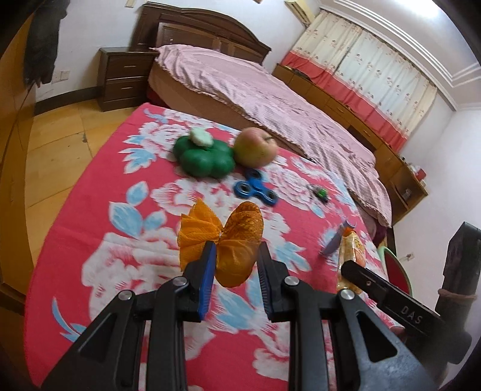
Confirm or deny: the apple is wider than 0.1 m.

no

Which is the far one, the small green toy at (320, 192) or the green clover-shaped toy at (207, 156)? Reply in plain English.

That's the small green toy.

Which one is less deep in the scene, the blue fidget spinner or the red flowered tablecloth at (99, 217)? Reply in plain English.

Pretty sure it's the red flowered tablecloth.

Which of the two, the packet or the apple, is further from the camera? Reply in plain English.

That's the apple.

What's the as-the-crow-flies distance from the small green toy at (320, 192) to the red flowered tablecloth? No need to be exact. Reply in plain English.

I get 0.37 m.

